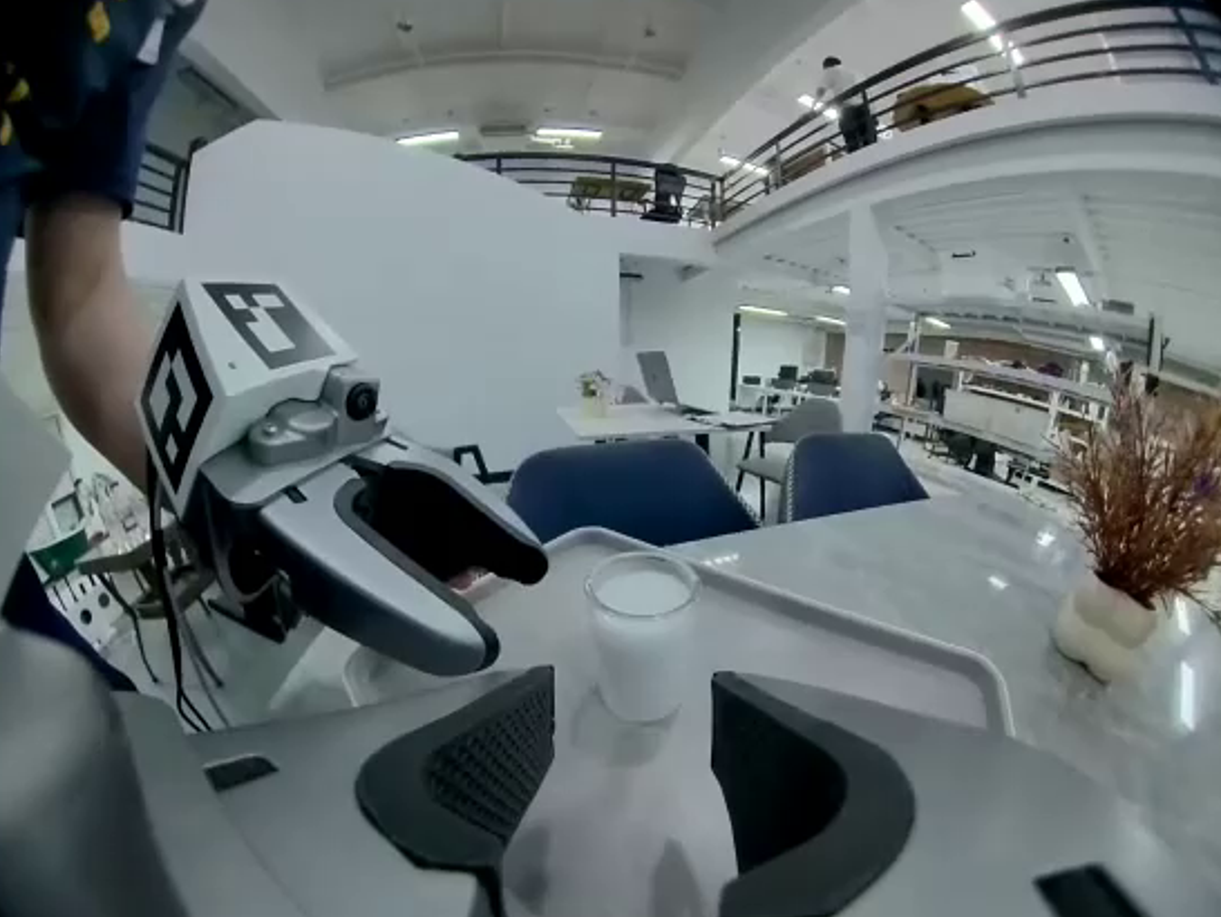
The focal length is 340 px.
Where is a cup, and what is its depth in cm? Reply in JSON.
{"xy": [640, 631], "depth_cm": 14.7}
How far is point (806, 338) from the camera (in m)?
5.640
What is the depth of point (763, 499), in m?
2.025
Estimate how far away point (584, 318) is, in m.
2.523
